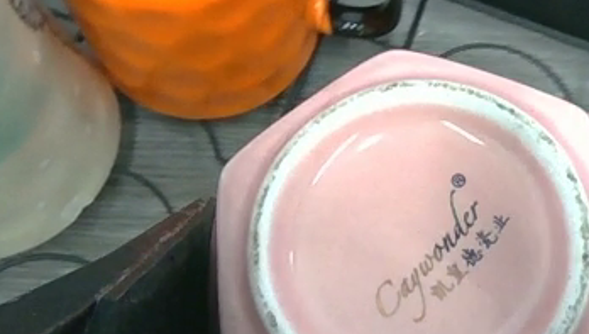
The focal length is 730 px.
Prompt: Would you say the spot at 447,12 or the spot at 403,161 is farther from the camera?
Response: the spot at 447,12

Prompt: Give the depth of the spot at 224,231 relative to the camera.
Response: ~11.5 cm

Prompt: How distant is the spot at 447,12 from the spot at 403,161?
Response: ~22.1 cm

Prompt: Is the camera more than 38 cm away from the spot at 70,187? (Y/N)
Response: N

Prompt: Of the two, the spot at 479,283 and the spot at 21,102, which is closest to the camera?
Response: the spot at 479,283

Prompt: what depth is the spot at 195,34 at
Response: ~23.6 cm

